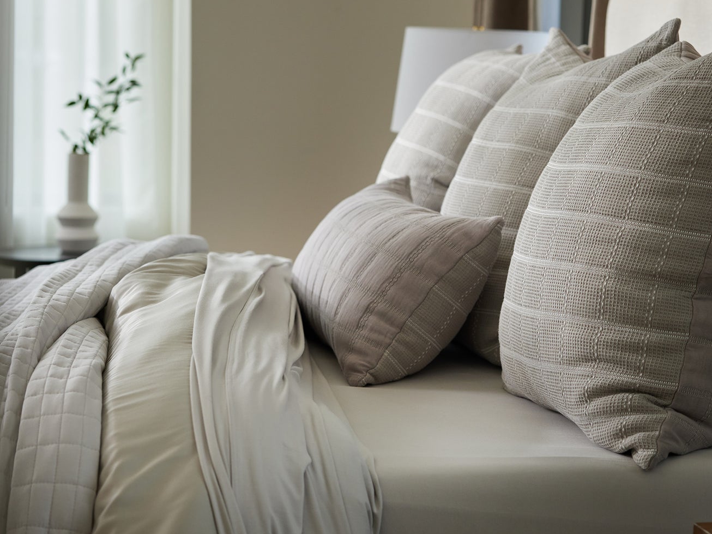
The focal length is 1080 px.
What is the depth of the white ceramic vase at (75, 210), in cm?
387.5
